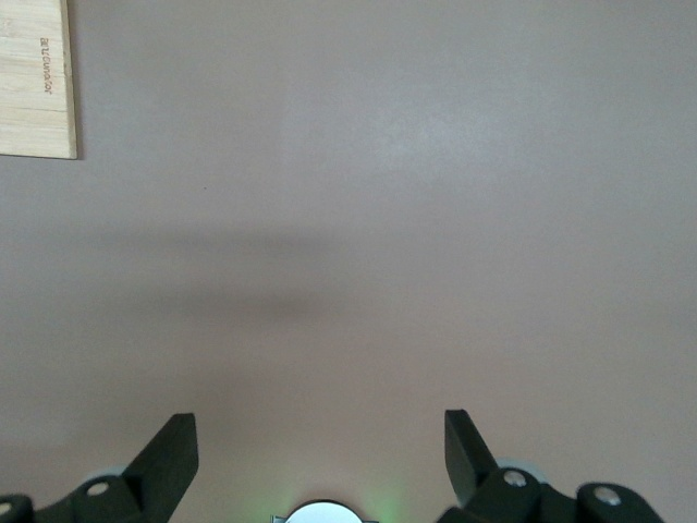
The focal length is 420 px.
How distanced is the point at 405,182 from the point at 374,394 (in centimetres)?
33.3

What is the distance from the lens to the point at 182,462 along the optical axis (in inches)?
5.43

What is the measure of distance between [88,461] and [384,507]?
50.1 cm

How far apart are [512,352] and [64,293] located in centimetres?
69.4

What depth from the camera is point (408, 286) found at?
2.078 feet

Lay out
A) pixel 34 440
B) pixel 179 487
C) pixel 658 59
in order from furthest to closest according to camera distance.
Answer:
pixel 34 440 → pixel 658 59 → pixel 179 487

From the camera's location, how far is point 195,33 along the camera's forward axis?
0.567m

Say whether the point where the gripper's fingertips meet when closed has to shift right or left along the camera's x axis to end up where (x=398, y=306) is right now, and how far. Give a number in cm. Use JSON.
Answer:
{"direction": "right", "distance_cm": 8.2}

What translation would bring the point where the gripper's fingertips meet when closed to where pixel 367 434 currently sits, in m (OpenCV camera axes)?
(0.037, 0.217, 0.517)

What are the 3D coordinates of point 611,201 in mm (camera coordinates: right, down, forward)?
(377, -90, 606)

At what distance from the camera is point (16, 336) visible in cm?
65.1

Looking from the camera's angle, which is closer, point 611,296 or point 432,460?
point 611,296

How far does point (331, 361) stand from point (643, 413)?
1.665ft

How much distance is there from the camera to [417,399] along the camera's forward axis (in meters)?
0.668

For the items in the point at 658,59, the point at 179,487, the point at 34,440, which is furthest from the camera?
the point at 34,440

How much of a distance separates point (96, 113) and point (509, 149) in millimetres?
584

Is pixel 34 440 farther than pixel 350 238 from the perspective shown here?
Yes

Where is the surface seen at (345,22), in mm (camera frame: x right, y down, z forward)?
(-7, -324, 563)

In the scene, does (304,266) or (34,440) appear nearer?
(304,266)

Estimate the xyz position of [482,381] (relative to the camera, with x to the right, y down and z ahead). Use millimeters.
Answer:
(208, 187, 663)

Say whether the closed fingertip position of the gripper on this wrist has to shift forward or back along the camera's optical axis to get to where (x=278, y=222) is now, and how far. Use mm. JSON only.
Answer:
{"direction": "forward", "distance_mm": 453}

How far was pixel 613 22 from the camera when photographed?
55.8 cm

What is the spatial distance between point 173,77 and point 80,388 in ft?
1.647

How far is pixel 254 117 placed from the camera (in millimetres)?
588

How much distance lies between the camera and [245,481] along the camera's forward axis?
69.8cm

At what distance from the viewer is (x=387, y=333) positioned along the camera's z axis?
0.648m

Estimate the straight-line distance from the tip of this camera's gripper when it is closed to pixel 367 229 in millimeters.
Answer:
468
